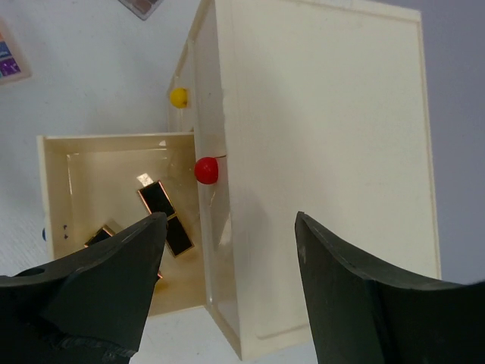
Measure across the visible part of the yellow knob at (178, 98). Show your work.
Real span ≈ 1.8 cm
Endpoints: (178, 88), (178, 108)
Span in the image = 108 − 88 = 20 px
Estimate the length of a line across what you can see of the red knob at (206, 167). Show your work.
Real span ≈ 1.8 cm
Endpoints: (206, 157), (206, 183)
Span in the image = 183 − 157 = 26 px
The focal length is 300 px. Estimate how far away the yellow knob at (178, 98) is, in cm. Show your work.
Depth = focal length × real span / span in the image = 300 × 1.8 / 20 = 27.0 cm
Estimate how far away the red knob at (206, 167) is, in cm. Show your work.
Depth = focal length × real span / span in the image = 300 × 1.8 / 26 = 20.8 cm
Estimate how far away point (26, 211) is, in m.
0.334
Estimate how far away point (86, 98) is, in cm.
36.0
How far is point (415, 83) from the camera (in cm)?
22.9
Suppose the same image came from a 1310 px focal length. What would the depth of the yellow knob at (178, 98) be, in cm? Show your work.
Depth = focal length × real span / span in the image = 1310 × 1.8 / 20 = 117.9 cm
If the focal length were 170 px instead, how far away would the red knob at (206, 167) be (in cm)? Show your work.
Depth = focal length × real span / span in the image = 170 × 1.8 / 26 = 11.8 cm
